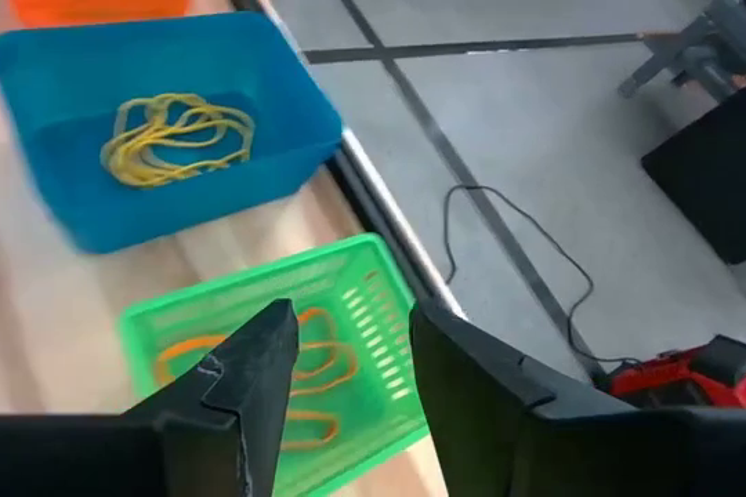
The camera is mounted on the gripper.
<question>Determine whether the blue basket @ x=72, y=71 is positioned to the right of the gripper in the frame.</question>
<answer>nope</answer>
<question>Project the fingertip-to-green basket @ x=341, y=278 vector onto the approach axis: how long is it (meters)?</question>
<answer>The green basket @ x=341, y=278: 0.170 meters.</answer>
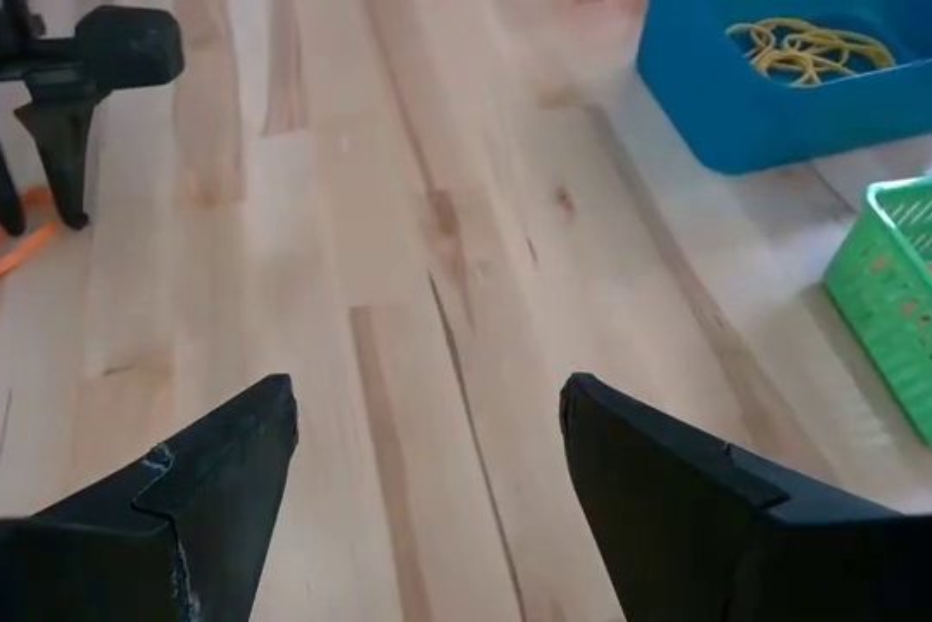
<question>Determine whether the blue basket @ x=756, y=123 is positioned to the right of the gripper in the frame.</question>
<answer>yep</answer>
<question>Project the fingertip-to-green basket @ x=879, y=279 vector onto the approach axis: how long is it (meters)?</question>
<answer>The green basket @ x=879, y=279: 0.129 meters.</answer>
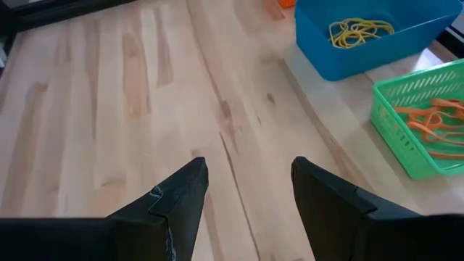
<question>Determine whether the green basket @ x=408, y=90 is positioned to the right of the gripper in the frame.</question>
<answer>yep</answer>
<question>Project the fingertip-to-green basket @ x=408, y=90 vector onto the approach axis: how long is it (meters)?</question>
<answer>The green basket @ x=408, y=90: 0.179 meters.</answer>
